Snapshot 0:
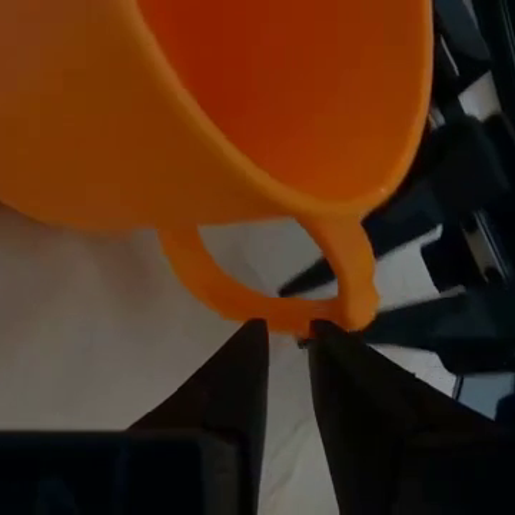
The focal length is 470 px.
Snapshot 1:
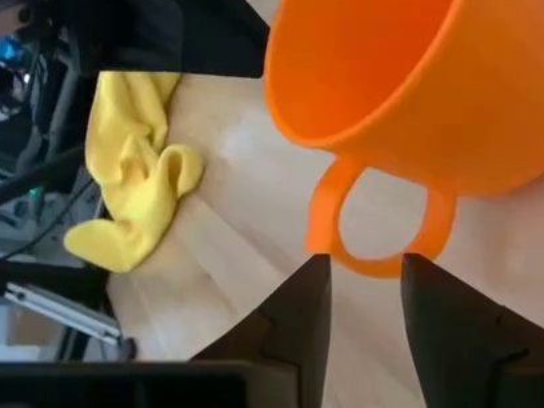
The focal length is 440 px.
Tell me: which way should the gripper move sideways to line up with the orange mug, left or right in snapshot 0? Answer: left
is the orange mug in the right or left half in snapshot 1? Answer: right
